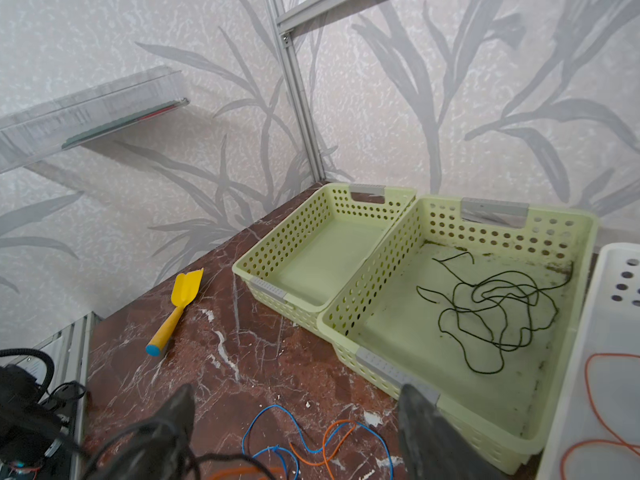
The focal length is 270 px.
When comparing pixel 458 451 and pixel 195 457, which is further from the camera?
pixel 195 457

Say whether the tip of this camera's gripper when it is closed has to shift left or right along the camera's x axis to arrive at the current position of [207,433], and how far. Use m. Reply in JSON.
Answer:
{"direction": "left", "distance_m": 0.139}

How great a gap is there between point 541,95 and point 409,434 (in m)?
0.482

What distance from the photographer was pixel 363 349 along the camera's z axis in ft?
0.932

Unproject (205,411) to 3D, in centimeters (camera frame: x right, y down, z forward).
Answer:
(-16.1, 22.2, 35.9)

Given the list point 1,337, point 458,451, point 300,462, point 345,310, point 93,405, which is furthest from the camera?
point 1,337

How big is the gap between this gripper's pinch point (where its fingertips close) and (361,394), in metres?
0.274

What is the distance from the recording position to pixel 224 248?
0.680 metres

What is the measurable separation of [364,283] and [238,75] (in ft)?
1.944

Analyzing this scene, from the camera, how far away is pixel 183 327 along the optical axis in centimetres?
49.6

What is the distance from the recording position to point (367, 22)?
1.726ft

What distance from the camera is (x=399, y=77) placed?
537 millimetres

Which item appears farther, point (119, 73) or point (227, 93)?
point (227, 93)

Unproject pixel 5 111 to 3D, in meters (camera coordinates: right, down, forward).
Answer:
(-0.582, -0.222, 0.443)

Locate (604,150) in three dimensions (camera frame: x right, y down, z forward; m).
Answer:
(0.363, -0.108, 0.386)

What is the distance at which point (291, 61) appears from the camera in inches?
28.03

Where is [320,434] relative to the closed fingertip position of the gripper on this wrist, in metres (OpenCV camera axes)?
(0.008, 0.156, 0.215)

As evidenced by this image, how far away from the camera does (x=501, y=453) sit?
0.232 meters

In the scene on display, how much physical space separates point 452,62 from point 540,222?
26.9cm

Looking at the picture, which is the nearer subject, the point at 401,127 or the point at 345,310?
the point at 345,310

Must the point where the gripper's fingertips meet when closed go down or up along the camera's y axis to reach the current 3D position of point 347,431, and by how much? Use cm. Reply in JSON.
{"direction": "down", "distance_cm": 14.9}

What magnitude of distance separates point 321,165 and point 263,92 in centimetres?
26.1

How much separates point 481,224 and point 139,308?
697 mm

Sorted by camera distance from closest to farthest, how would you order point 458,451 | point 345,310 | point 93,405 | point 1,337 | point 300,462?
point 458,451 < point 300,462 < point 345,310 < point 93,405 < point 1,337

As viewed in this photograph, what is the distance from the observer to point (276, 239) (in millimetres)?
523

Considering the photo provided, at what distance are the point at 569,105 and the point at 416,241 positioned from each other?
0.824 feet

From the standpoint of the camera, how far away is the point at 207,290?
0.566m
